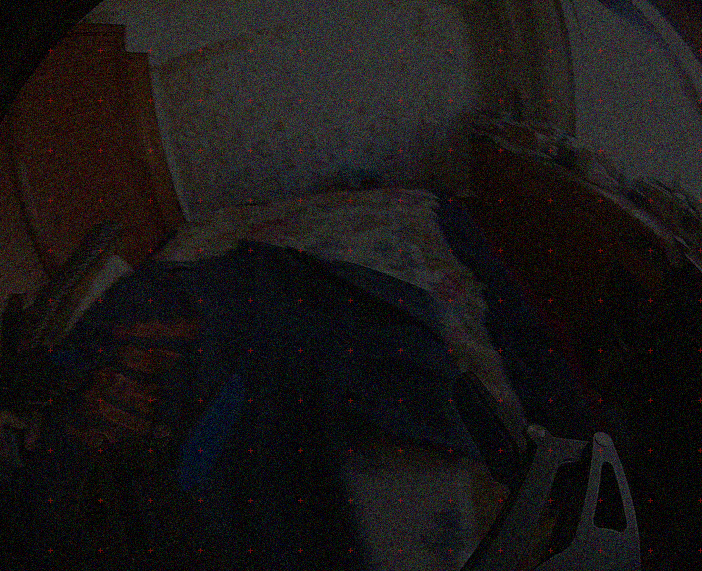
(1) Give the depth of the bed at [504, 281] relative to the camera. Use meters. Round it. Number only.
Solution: 0.63
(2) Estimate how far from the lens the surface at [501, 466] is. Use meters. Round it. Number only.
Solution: 0.06
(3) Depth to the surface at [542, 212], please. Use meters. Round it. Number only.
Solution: 1.09
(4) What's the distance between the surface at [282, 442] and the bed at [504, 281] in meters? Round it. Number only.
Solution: 0.67
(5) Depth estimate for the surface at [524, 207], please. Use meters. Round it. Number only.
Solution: 1.26
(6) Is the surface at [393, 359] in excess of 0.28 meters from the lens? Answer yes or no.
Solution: no
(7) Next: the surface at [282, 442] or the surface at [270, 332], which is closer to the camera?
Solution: surface at [282, 442]
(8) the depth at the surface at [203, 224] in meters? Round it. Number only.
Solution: 1.26
